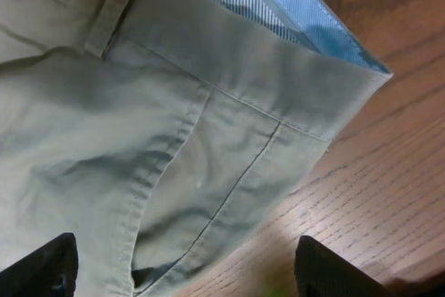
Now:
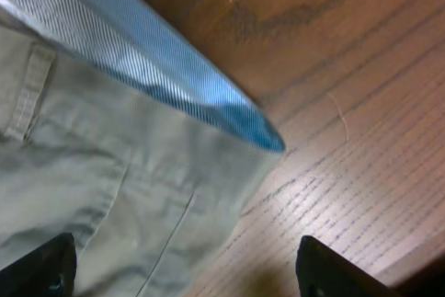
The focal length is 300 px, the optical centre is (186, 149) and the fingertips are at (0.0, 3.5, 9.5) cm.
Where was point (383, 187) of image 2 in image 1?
[430, 183]
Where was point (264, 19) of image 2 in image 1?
[350, 1]
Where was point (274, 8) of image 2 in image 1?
out of view
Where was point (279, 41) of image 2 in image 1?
[361, 24]
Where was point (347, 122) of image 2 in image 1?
[408, 115]
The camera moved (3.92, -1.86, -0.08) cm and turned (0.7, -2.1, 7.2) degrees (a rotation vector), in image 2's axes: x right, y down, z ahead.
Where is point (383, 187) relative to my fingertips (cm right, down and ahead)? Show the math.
Same point in image 1: (430, 183)
Lens distortion: small
With the camera's turn undone = (430, 183) rotated by (-0.7, 2.1, -7.2) degrees = (452, 155)
Parallax in x = 452 − 383 = 69 px
Pixels from centre = 452 − 186 = 266 px
Depth = (focal length × move right − pixels from centre × move ahead) ÷ parallax = (300 × 3.92 − 266 × (-0.08)) ÷ 69 = (1176 − (-21.28)) ÷ 69 = 1197.28 ÷ 69 = 17.4 cm
Right of the camera ≈ 11.6 cm
Down from the camera ≈ 2.2 cm
Offset = (right, down, depth) − fingertips = (11.6, 2.2, 17.4) − (0.0, 3.5, 9.5) = (11.6, -1.3, 7.9) cm
Between the fingers? no
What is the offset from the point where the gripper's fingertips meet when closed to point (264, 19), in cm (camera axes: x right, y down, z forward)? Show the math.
Same point in image 1: (350, 1)
Lens distortion: small
With the camera's turn undone = (350, 1) rotated by (-0.7, 2.1, -7.2) degrees = (343, -18)
Parallax in x = 343 − 264 = 79 px
Pixels from centre = 343 − 186 = 157 px
Depth = (focal length × move right − pixels from centre × move ahead) ÷ parallax = (300 × 3.92 − 157 × (-0.08)) ÷ 79 = (1176 − (-12.56)) ÷ 79 = 1188.56 ÷ 79 = 15.0 cm
Right of the camera = (x − centre x) × depth ÷ focal length = (264 − 186) × 15.0 ÷ 300 = 3.9 cm
Down from the camera = (y − centre y) × depth ÷ focal length = (19 − 149) × 15.0 ÷ 300 = -6.5 cm
Offset = (right, down, depth) − fingertips = (3.9, -6.5, 15.0) − (0.0, 3.5, 9.5) = (3.9, -10.0, 5.5) cm
Between the fingers? no
